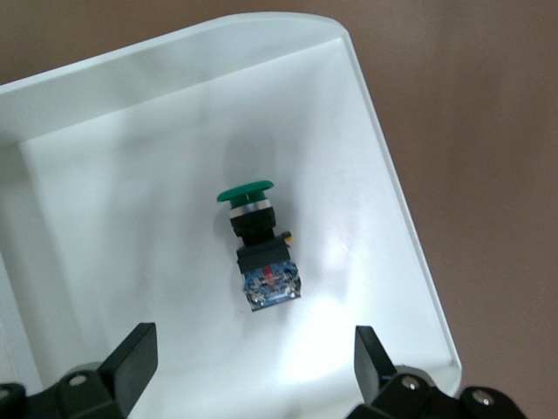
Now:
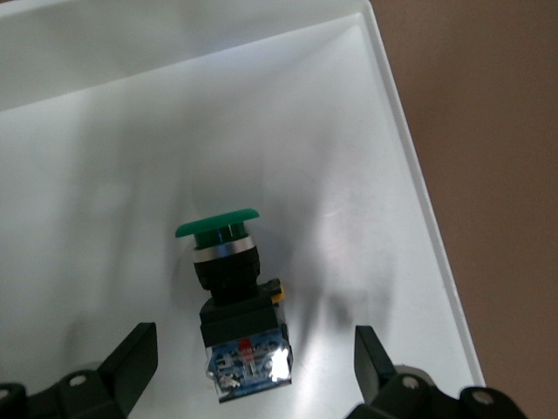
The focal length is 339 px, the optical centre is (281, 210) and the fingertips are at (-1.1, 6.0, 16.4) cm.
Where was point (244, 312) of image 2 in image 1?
[266, 250]
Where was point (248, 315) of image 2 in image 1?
[269, 251]
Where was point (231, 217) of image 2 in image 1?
[254, 187]
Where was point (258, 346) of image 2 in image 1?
[277, 272]
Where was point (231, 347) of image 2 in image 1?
[258, 273]
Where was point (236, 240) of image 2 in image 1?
[259, 201]
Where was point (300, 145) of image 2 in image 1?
[300, 136]
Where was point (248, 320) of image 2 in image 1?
[269, 254]
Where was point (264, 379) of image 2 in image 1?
[282, 294]
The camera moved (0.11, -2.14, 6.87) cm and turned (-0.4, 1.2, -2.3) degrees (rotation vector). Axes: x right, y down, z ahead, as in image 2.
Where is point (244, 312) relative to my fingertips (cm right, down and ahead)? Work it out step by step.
In image 1: (266, 250)
Lens distortion: small
Without the rotation = (266, 250) rotated by (0.4, -1.2, 2.3) degrees = (257, 247)
Shift in y = 247 − 312 = -65 px
Pixels from centre = 247 − 210 = 37 px
Depth = (focal length × move down − pixels from centre × move ahead) / shift = (339 × (-2.14) − 37 × 6.87) / (-65) = (-725.46 − 254.19) / (-65) = -979.65 / (-65) = 15.1 cm
Right of the camera = (x − centre x) × depth / focal length = (244 − 281) × 15.1 / 339 = -1.6 cm
Down from the camera = (y − centre y) × depth / focal length = (312 − 210) × 15.1 / 339 = 4.5 cm
Offset = (right, down, depth) − fingertips = (-1.6, 4.5, 15.1) − (-1.1, 6.0, 16.4) = (-0.5, -1.5, -1.3) cm
Would the fingertips close on that exact spot? maybe
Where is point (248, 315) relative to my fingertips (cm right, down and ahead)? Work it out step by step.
In image 1: (269, 251)
Lens distortion: small
Without the rotation = (269, 251) rotated by (0.4, -1.2, 2.3) degrees = (260, 248)
Shift in y = 248 − 315 = -67 px
Pixels from centre = 248 − 210 = 38 px
Depth = (focal length × move down − pixels from centre × move ahead) / shift = (339 × (-2.14) − 38 × 6.87) / (-67) = (-725.46 − 261.06) / (-67) = -986.52 / (-67) = 14.7 cm
Right of the camera = (x − centre x) × depth / focal length = (248 − 281) × 14.7 / 339 = -1.4 cm
Down from the camera = (y − centre y) × depth / focal length = (315 − 210) × 14.7 / 339 = 4.6 cm
Offset = (right, down, depth) − fingertips = (-1.4, 4.6, 14.7) − (-1.1, 6.0, 16.4) = (-0.3, -1.4, -1.7) cm
Would the fingertips close on that exact spot? maybe
